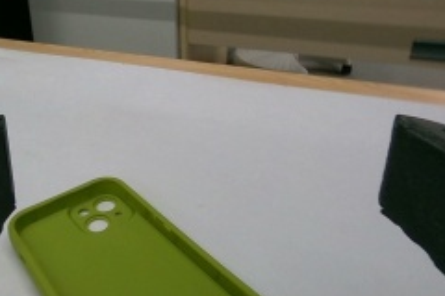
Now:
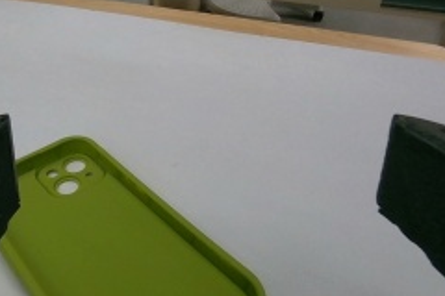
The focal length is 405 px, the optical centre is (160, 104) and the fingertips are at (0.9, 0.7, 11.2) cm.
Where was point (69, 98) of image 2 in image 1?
[100, 144]
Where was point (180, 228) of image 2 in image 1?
[205, 264]
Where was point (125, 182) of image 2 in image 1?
[152, 220]
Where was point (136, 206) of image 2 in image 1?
[162, 243]
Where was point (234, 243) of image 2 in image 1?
[258, 281]
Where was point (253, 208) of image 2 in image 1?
[277, 247]
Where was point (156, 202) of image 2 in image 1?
[183, 240]
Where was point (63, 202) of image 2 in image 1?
[94, 238]
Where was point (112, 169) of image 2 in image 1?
[140, 208]
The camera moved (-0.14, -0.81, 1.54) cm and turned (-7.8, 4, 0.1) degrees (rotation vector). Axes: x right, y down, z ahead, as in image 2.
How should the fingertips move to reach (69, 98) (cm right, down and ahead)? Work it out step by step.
Match in image 1: (100, 144)
Lens distortion: small
With the camera's turn undone = (100, 144) rotated by (7.8, -4, -0.1) degrees = (71, 89)
Parallax in y = 89 - 98 = -9 px, too small to triangulate
Estimated depth: about 31.6 cm
Right of the camera = (x - centre x) * depth / focal length = (69 - 160) * 31.6 / 405 = -7.1 cm
Down from the camera = (y - centre y) * depth / focal length = (98 - 104) * 31.6 / 405 = -0.5 cm
Offset = (right, down, depth) - fingertips = (-7.1, -0.5, 31.6) - (0.9, 0.7, 11.2) = (-8.0, -1.2, 20.4) cm
Is that point where the fingertips would close? no
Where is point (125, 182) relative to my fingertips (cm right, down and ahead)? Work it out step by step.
Match in image 1: (152, 220)
Lens distortion: small
With the camera's turn undone = (152, 220) rotated by (7.8, -4, -0.1) degrees = (124, 163)
Parallax in y = 163 - 182 = -19 px
Pixels from centre = 163 - 104 = 59 px
Depth = (focal length * move down - pixels from centre * move ahead) / parallax = (405 * (-0.81) - 59 * 1.54) / (-19) = (-328.05 - 90.86) / (-19) = -418.91 / (-19) = 22.0 cm
Right of the camera = (x - centre x) * depth / focal length = (125 - 160) * 22.0 / 405 = -1.9 cm
Down from the camera = (y - centre y) * depth / focal length = (182 - 104) * 22.0 / 405 = 4.2 cm
Offset = (right, down, depth) - fingertips = (-1.9, 4.2, 22.0) - (0.9, 0.7, 11.2) = (-2.8, 3.5, 10.8) cm
Is that point where the fingertips would close? no
